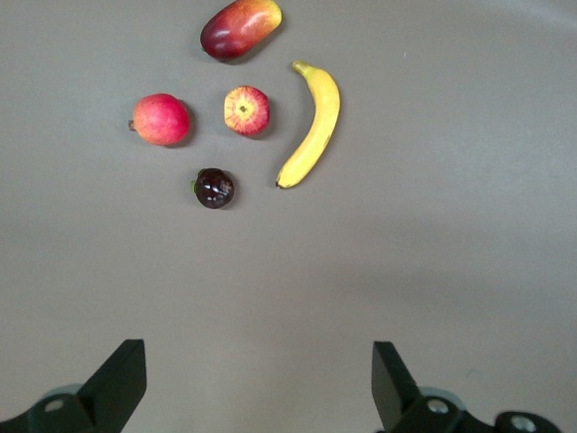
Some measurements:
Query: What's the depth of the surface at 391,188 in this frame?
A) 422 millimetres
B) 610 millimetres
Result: B
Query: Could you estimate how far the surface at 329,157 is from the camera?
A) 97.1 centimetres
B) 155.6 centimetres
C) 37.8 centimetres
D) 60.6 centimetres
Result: D
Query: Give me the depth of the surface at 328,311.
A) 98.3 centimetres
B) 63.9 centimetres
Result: B
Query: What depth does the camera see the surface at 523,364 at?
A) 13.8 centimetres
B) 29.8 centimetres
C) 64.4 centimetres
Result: C
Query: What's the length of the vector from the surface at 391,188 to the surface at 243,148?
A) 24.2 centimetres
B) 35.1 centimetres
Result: A
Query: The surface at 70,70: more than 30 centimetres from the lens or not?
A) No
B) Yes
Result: B
